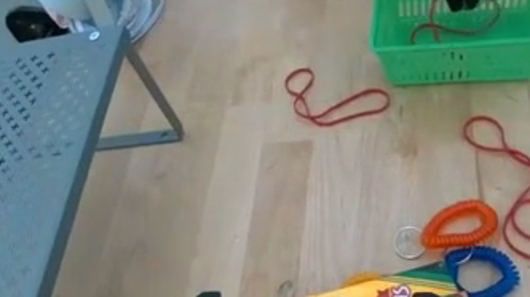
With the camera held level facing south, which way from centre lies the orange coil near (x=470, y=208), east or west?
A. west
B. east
A
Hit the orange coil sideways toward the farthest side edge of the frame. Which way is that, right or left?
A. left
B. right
A
